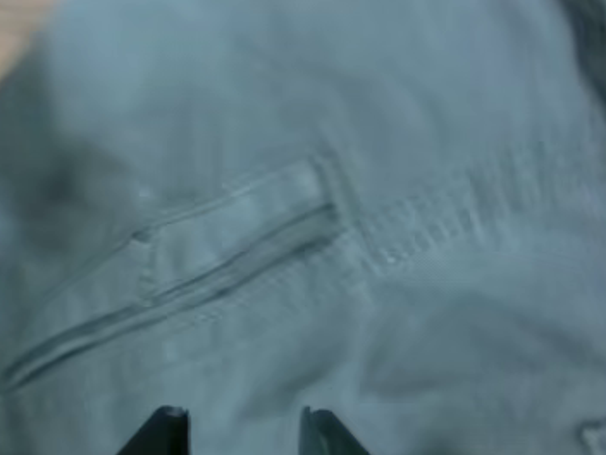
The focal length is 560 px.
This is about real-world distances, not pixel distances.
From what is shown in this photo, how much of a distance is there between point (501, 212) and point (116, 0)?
183 mm

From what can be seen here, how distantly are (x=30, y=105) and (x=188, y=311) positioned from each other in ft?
0.47

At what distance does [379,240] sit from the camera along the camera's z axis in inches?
5.98

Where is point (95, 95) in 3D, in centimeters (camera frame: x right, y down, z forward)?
(-8.7, -5.5, 22.5)

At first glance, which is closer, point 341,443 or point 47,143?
point 341,443

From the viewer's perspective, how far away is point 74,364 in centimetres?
19.8

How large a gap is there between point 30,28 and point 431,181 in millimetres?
219

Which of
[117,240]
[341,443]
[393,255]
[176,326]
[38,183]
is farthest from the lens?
[38,183]

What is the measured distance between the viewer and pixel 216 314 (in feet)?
0.56

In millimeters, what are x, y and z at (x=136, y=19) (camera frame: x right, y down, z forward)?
(-68, -85, 222)

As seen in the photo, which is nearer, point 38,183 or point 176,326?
point 176,326

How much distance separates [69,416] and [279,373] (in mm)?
92

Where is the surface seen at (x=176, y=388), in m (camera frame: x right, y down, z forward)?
(-0.040, 0.051, 0.172)

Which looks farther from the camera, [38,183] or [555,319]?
[38,183]

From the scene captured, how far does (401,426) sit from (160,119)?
13.3cm

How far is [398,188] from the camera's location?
6.00 inches

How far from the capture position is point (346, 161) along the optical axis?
0.529 feet

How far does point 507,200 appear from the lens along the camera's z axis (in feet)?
0.46

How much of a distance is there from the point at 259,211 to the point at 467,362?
74 mm

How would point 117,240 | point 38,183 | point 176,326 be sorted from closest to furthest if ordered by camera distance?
point 176,326 < point 117,240 < point 38,183

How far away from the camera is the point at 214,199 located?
7.14 inches

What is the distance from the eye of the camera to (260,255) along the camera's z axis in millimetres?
168

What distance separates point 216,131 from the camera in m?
0.19
